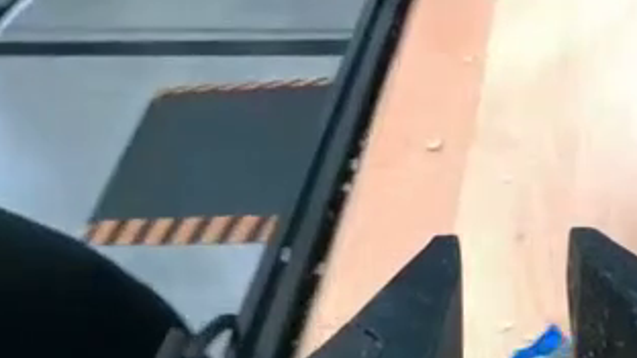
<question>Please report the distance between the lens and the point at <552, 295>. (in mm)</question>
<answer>The range from the camera to the point at <552, 295> is 227 mm.</answer>
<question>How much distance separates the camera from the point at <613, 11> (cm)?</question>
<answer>The depth of the point at <613, 11> is 32.5 cm.</answer>
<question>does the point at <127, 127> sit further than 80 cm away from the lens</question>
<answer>Yes.</answer>
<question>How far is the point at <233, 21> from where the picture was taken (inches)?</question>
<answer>The distance between the lens and the point at <233, 21> is 71.8 in.</answer>
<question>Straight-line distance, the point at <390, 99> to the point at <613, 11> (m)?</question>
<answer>The real-world distance between the point at <390, 99> and the point at <613, 11> is approximately 0.128 m.</answer>
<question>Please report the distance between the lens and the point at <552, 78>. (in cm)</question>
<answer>The point at <552, 78> is at a depth of 30.3 cm.</answer>
